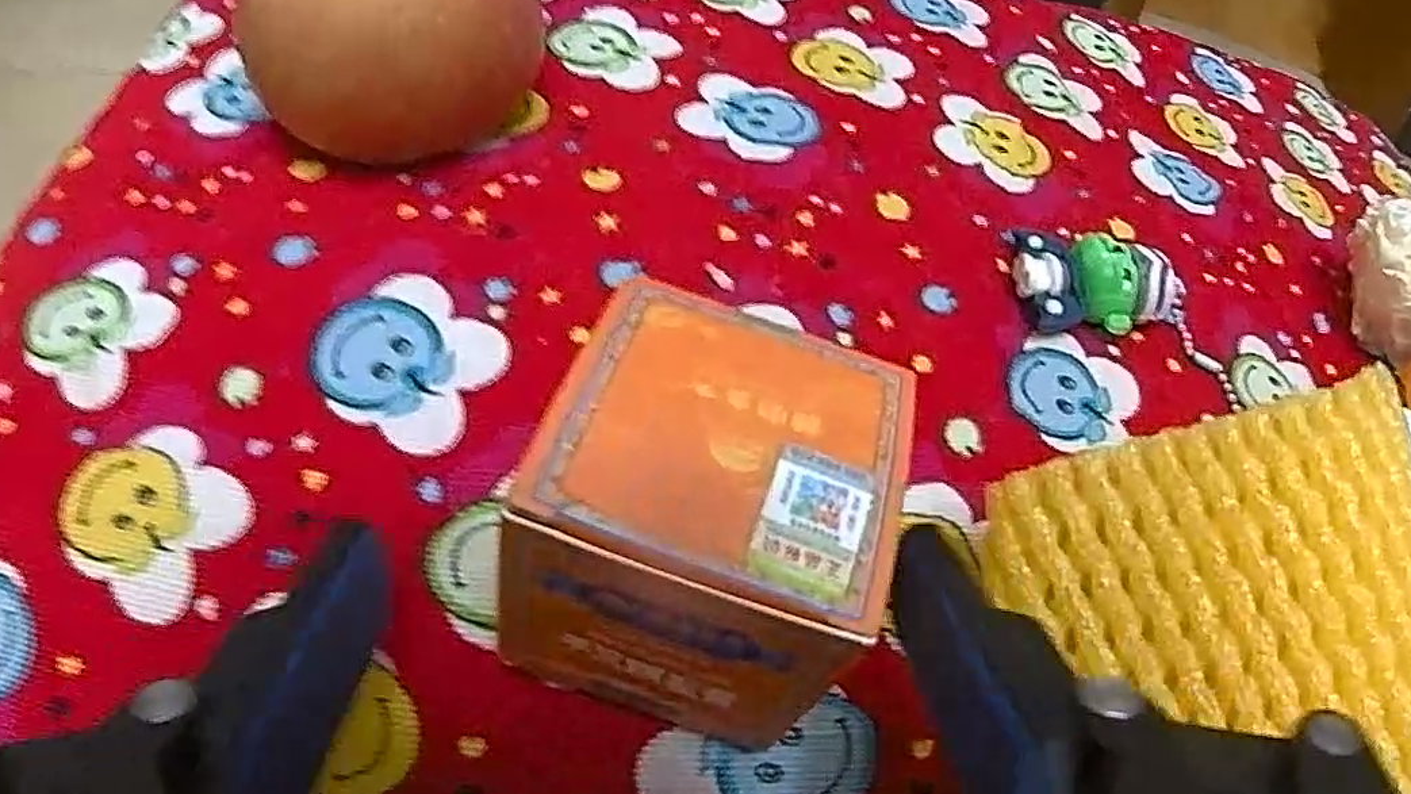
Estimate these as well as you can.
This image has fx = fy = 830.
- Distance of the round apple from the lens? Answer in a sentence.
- The round apple appears at a camera distance of 16.8 centimeters.
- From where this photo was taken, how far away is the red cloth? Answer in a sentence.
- The picture puts the red cloth at a depth of 20.0 centimeters.
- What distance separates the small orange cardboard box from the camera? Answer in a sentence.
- The small orange cardboard box appears at a camera distance of 9.0 centimeters.
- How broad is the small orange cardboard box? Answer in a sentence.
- The small orange cardboard box measures 4.4 centimeters across.
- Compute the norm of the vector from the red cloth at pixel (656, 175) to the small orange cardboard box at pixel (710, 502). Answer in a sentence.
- The Euclidean distance from the red cloth to the small orange cardboard box measures 12.3 centimeters.
